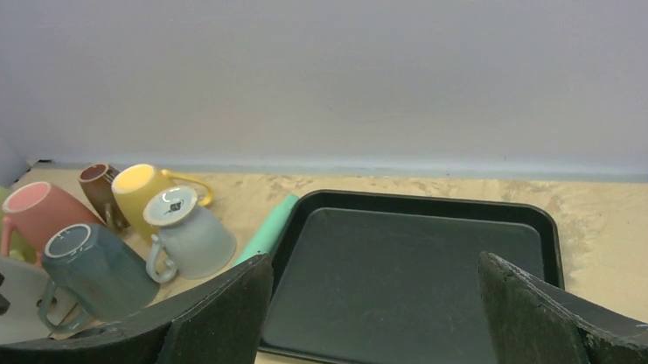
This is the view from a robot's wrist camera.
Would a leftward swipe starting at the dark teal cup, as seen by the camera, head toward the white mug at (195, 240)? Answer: No
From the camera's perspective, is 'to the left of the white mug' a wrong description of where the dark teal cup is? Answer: No
